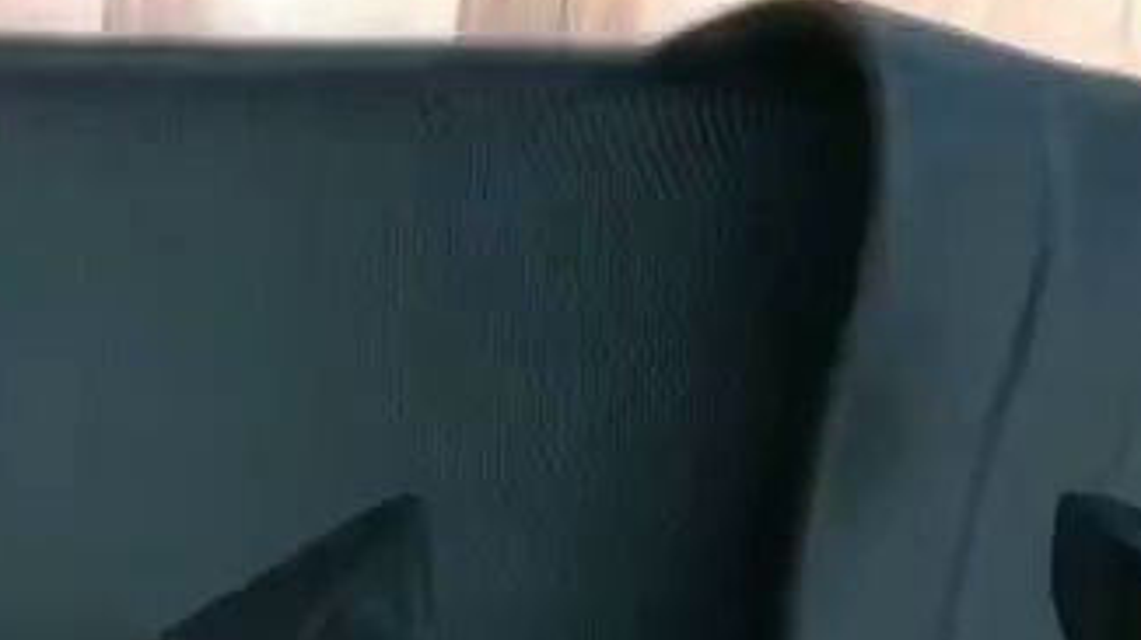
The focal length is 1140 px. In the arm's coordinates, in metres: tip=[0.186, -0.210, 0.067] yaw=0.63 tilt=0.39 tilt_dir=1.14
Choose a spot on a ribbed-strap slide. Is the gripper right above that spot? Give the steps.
Ribbed-strap slide: at (568, 400)
Going straight down, the gripper lands at: (580, 409)
Offset right in the image ≈ -0.001 m
Offset up in the image ≈ 0.002 m
Image right, in the arm's axes = (cos(yaw), sin(yaw)) = (cos(0.63), sin(0.63)) = (0.808, 0.589)
Image up, in the arm's axes = (-sin(yaw), cos(yaw)) = (-0.589, 0.808)
Move = offset right × image right + offset up × image up = -0.001 × (0.808, 0.589) + 0.002 × (-0.589, 0.808) = (-0.002, 0.001) m
Target = tip + move = (0.186, -0.210) + (-0.002, 0.001) = (0.184, -0.209) m
Distance to move = √((-0.002)² + 0.001²) = 0.002 m
Lined up (within 0.02 m)? 0.002 < 0.02, so yes
